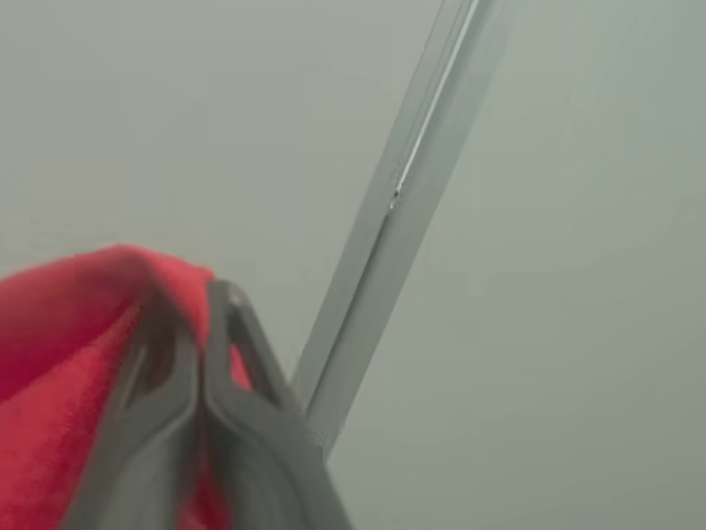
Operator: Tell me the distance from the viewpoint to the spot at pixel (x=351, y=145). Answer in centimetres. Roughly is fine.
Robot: around 70 centimetres
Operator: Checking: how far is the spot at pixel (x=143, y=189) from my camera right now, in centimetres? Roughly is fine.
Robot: around 61 centimetres
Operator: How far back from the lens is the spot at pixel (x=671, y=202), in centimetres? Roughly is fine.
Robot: around 84 centimetres
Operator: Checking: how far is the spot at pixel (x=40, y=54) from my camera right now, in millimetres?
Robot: around 543 millimetres
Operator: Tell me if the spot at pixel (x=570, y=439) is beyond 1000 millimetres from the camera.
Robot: no
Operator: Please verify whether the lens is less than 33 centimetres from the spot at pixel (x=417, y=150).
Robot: no
